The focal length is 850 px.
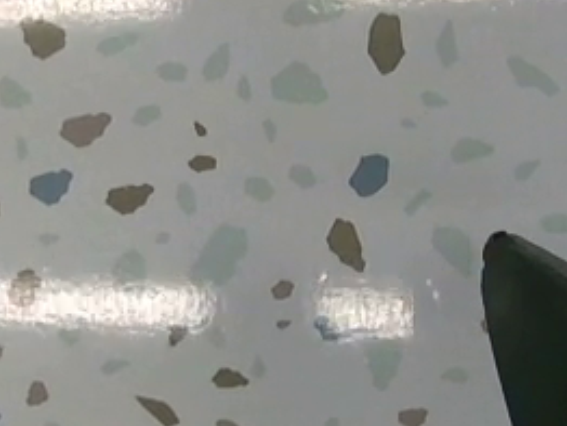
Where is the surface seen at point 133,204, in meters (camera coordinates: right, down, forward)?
(-0.056, -0.003, 0.315)

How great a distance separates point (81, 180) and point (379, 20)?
0.410 feet

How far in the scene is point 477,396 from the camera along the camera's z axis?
11.82 inches

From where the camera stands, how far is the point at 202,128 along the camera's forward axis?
0.306 metres

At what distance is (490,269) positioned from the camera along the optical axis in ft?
0.493

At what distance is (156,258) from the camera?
0.317m

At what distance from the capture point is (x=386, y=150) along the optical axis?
0.965 ft

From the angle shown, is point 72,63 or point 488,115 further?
point 72,63

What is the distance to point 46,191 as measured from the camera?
322mm

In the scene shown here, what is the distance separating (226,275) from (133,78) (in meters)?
0.080

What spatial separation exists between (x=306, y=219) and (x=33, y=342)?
12.0 cm

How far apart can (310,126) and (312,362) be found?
84 mm

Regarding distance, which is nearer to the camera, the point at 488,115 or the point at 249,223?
the point at 488,115

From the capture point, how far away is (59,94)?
0.315 meters

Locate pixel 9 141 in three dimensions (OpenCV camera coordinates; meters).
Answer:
(-0.105, -0.027, 0.322)

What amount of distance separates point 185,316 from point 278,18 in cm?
11.4

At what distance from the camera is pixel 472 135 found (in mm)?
288

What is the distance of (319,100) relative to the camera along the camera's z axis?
11.66 inches

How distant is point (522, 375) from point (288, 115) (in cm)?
18.0

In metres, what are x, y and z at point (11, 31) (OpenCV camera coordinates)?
(-0.103, -0.069, 0.315)
